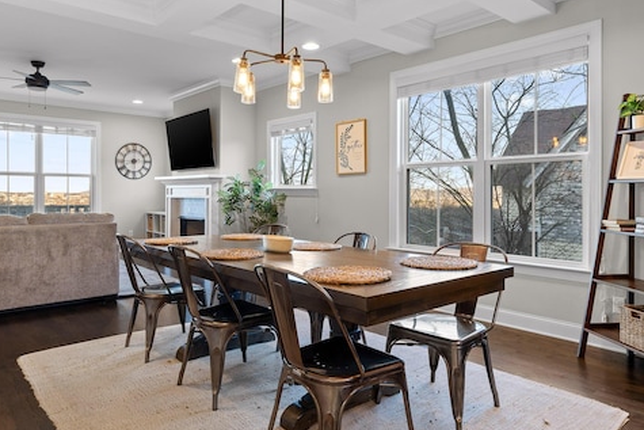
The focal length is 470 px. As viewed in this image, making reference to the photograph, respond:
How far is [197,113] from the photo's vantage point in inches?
248

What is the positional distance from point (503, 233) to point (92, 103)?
675 centimetres

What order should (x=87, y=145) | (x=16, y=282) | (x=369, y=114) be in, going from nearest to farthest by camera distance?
1. (x=16, y=282)
2. (x=369, y=114)
3. (x=87, y=145)

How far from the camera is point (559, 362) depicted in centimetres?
316

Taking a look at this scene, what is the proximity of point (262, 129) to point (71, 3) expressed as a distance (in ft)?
10.5

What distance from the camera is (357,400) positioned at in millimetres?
2465

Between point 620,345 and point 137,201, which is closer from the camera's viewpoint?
point 620,345

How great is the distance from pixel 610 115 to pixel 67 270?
4657 millimetres

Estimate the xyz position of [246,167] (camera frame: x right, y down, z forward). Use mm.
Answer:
(-1040, -650, 6328)

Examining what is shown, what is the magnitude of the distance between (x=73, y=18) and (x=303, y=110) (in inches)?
106

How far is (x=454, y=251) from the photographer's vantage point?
4.41m

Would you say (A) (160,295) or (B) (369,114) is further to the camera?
(B) (369,114)

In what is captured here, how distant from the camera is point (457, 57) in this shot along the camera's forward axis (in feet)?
13.6

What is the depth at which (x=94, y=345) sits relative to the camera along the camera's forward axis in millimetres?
3297

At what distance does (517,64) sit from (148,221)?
21.9ft

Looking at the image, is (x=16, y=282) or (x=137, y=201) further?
(x=137, y=201)

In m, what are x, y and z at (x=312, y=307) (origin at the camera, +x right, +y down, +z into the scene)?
(-0.04, 0.37, 1.93)

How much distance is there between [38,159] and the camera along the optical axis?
7.31 metres

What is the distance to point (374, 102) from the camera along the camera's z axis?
4.87 m

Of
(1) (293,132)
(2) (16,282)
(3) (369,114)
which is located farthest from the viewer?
(1) (293,132)

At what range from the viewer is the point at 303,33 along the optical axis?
4177mm

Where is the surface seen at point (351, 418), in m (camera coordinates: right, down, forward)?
(0.14, 0.97, 2.33)

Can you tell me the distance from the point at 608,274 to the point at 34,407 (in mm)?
3639
